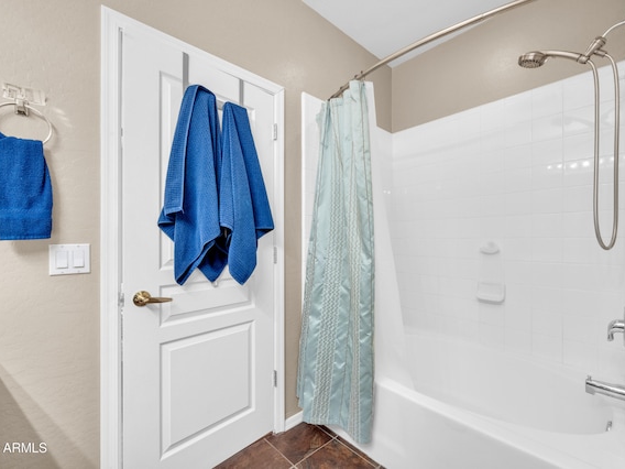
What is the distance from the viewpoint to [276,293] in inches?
66.1

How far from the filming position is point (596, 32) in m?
1.52

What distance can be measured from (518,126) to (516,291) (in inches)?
40.0

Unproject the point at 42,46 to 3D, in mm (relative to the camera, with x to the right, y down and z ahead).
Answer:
(-924, -643, 1034)

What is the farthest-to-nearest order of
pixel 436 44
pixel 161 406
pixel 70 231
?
1. pixel 436 44
2. pixel 161 406
3. pixel 70 231

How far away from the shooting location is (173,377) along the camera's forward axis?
1.31m

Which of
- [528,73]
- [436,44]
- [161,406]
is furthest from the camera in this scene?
[436,44]

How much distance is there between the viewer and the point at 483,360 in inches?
71.8

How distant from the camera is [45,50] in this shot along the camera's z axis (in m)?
1.04

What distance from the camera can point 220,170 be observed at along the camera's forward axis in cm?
135

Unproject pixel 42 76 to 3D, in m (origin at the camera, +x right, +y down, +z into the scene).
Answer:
(-0.93, -0.54, 1.04)

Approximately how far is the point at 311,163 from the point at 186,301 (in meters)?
1.04

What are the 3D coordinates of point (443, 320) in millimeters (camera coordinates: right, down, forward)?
(959, 628, 2097)

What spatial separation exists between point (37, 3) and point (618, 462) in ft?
7.86

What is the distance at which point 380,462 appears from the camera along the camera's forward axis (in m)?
1.43

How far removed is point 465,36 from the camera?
2000mm

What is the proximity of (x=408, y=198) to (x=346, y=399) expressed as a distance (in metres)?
1.52

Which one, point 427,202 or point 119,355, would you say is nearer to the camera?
point 119,355

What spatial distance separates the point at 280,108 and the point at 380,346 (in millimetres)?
1400

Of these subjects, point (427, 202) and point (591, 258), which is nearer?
point (591, 258)

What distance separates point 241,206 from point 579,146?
181 centimetres

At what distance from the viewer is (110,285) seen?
1.15m

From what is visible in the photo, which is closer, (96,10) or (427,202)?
(96,10)
